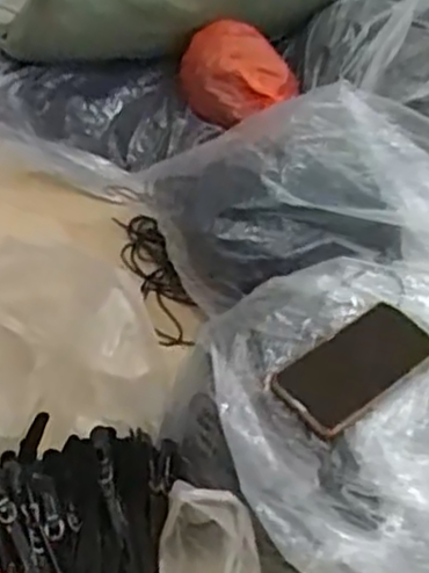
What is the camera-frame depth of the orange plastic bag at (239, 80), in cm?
111.4
